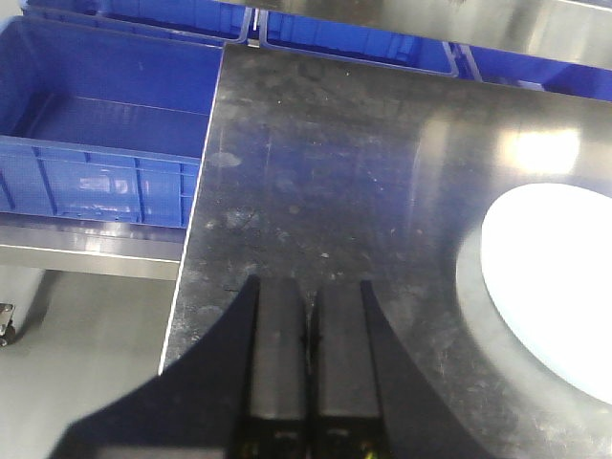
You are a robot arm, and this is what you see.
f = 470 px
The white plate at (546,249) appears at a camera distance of 36.5 cm.
